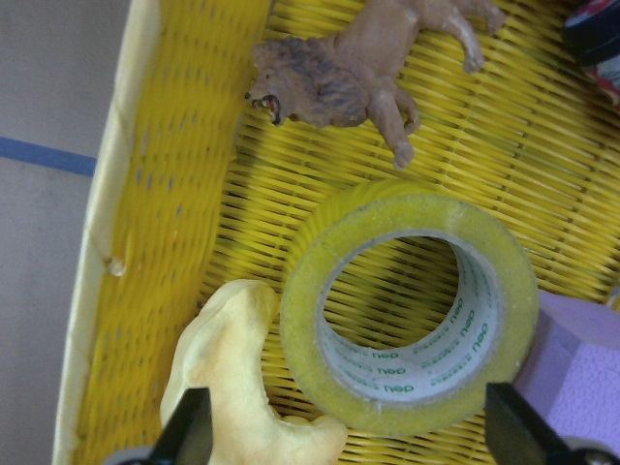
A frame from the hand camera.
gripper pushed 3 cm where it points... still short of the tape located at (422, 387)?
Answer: Yep
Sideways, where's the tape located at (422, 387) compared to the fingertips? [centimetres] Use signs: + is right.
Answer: 3.9
